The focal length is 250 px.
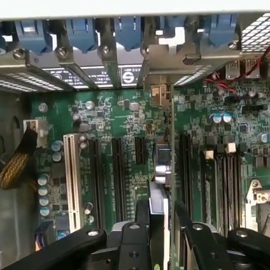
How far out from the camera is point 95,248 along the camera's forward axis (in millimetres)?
98

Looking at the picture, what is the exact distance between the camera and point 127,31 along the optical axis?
0.343 feet

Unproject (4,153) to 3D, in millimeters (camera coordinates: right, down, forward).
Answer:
(-99, 14, 191)

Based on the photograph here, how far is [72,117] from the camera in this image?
22.8 cm

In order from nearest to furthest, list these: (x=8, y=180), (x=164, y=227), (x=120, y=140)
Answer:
(x=164, y=227) < (x=8, y=180) < (x=120, y=140)

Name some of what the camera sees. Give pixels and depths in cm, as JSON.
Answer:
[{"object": "blue slot latches", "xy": [81, 33], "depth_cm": 10.4}, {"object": "gpu", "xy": [160, 186], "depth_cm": 15.0}]

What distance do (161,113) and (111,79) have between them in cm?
6.8

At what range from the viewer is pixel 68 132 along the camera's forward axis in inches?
9.00

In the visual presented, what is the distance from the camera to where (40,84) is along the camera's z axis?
176 mm

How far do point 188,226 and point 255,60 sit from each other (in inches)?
6.55

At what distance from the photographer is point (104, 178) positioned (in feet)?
0.76

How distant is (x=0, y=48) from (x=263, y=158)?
0.743 ft

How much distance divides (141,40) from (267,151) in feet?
0.60

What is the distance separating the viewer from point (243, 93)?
0.23m

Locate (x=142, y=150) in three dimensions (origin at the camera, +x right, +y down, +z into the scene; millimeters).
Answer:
(7, 13, 228)

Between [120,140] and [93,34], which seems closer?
[93,34]

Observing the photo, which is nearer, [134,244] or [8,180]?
[134,244]

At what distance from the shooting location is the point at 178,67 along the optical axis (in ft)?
0.43
